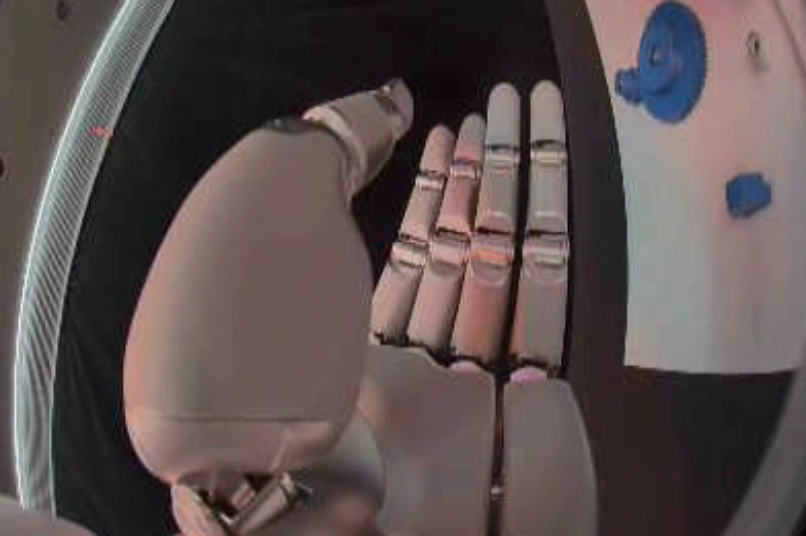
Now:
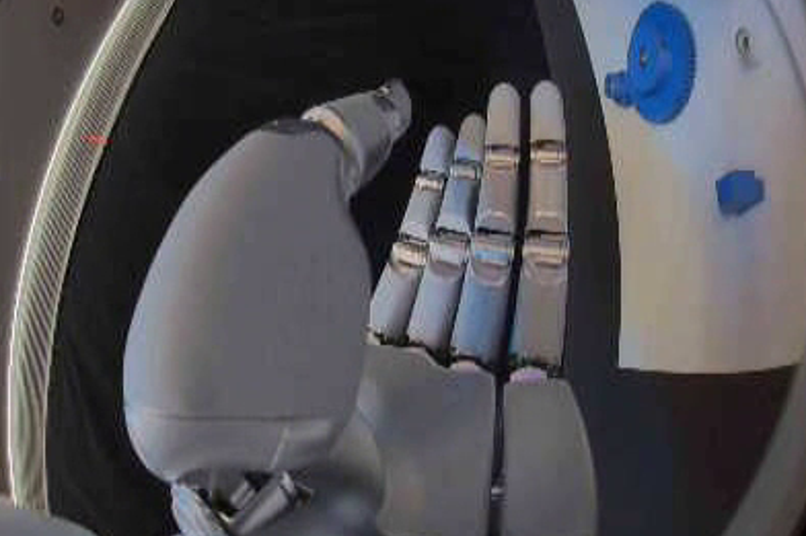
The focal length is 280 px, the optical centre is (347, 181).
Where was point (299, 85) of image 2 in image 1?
[301, 80]
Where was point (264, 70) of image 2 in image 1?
[268, 63]
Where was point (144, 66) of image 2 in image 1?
[148, 59]
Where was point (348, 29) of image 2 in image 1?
[353, 22]
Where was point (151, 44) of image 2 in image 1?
[154, 37]
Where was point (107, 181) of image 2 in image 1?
[111, 175]
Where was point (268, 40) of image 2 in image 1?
[272, 32]
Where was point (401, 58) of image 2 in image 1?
[406, 53]
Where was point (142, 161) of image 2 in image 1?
[146, 154]
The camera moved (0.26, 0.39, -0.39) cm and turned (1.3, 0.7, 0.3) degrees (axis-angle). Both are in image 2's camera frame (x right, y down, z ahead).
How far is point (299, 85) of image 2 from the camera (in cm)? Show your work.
Same point in image 1: (301, 80)
Lens distortion: too large to triangulate
Estimated depth ≈ 73.6 cm
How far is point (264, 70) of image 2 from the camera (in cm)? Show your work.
Same point in image 1: (268, 63)
Lens distortion: too large to triangulate
Estimated depth ≈ 78.8 cm
